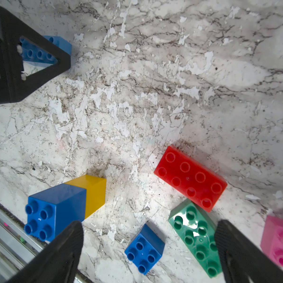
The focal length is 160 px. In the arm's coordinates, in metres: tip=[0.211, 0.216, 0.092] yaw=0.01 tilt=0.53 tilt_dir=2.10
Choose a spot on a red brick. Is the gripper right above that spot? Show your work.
Red brick: pixel (190, 178)
Going straight down, the gripper lands at: (168, 187)
Offset right in the image: about 0.024 m
Offset up in the image: about 0.016 m
Image right, in the arm's axes = (cos(yaw), sin(yaw)) = (cos(0.01), sin(0.01)) = (1.000, 0.010)
Image up, in the arm's axes = (-sin(yaw), cos(yaw)) = (-0.010, 1.000)
Move = offset right * image right + offset up * image up = 0.024 * (1.000, 0.010) + 0.016 * (-0.010, 1.000) = (0.024, 0.016) m
Goal = tip + move = (0.211, 0.216) + (0.024, 0.016) = (0.235, 0.232) m
Distance to move = sqrt(0.024^2 + 0.016^2) = 0.029 m
Lined up (within 0.02 m)? 0.029 >= 0.02, so no
